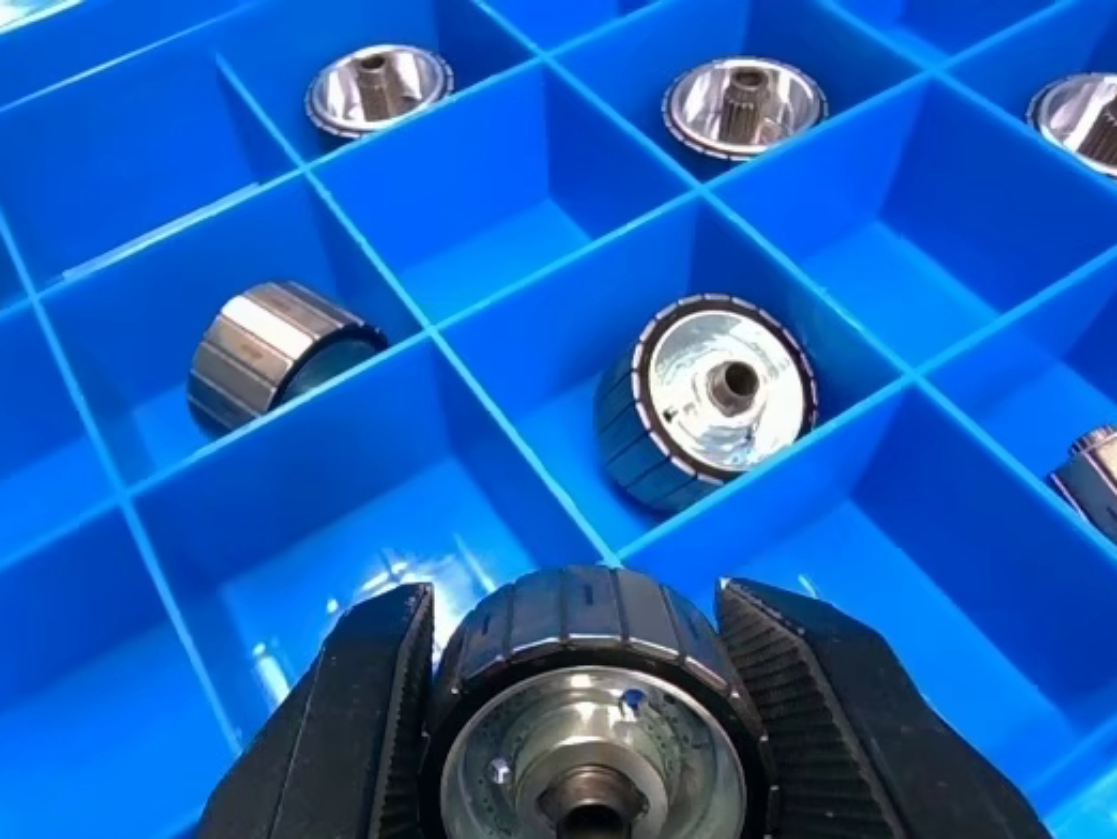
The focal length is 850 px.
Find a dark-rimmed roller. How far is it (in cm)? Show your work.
Location: (587, 782)
Edges: (424, 757), (769, 757)
Span in the image = 769 - 424 = 345 px
Physical span: about 3.2 cm
Distance = focal length * physical span / span in the image = 850 * 3.2 / 345 = 7.9 cm
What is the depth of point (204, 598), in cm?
14.3
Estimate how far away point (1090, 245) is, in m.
0.152
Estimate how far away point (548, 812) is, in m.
0.076
